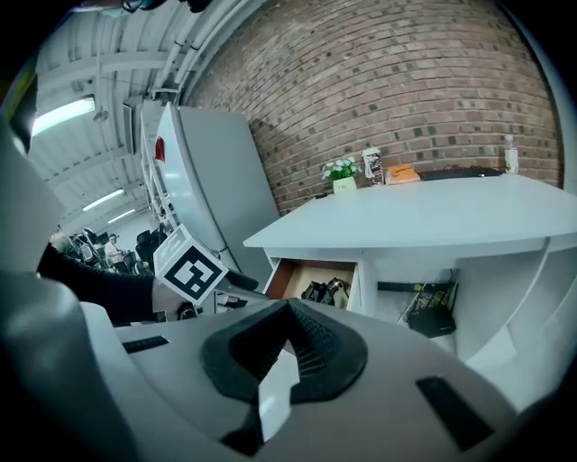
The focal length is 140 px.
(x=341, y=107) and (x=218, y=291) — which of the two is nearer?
(x=218, y=291)

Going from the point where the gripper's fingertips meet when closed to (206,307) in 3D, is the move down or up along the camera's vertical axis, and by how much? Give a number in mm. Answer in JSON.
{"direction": "down", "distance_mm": 49}

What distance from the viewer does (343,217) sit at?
359 mm

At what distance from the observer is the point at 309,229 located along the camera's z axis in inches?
13.93

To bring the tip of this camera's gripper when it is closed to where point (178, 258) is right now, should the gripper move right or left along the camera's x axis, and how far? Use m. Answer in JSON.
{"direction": "left", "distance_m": 0.117}

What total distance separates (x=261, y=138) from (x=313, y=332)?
3.663ft

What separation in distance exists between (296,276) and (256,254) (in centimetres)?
37.3

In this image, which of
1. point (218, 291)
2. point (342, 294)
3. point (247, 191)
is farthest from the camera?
point (247, 191)

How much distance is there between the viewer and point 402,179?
48.8 cm

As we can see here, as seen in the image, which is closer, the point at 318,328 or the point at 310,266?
the point at 318,328

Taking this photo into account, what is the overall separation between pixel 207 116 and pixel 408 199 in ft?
3.320

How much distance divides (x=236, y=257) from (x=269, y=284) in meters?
0.342

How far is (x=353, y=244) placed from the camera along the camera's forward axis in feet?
0.734

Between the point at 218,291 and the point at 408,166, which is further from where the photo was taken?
the point at 408,166

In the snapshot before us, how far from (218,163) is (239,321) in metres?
0.797

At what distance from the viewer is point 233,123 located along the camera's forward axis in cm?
70.9

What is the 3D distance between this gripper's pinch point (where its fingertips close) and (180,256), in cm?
11.9

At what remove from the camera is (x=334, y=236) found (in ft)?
0.880

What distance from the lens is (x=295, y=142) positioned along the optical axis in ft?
2.537

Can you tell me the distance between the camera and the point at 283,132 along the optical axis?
77.9 centimetres

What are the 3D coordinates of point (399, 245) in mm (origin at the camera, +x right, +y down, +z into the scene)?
(171, 22, 179)

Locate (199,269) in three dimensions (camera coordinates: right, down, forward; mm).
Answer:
(-107, 45, 142)

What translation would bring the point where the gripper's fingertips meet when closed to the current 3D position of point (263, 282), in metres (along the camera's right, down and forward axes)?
(-0.162, 0.281, 0.746)

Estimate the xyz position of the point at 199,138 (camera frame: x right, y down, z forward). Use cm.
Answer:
(-46.5, -48.1, 55.0)

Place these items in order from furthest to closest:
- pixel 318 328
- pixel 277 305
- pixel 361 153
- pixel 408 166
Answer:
1. pixel 361 153
2. pixel 408 166
3. pixel 277 305
4. pixel 318 328

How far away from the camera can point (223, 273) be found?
161 mm

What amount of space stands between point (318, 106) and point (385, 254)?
0.824 meters
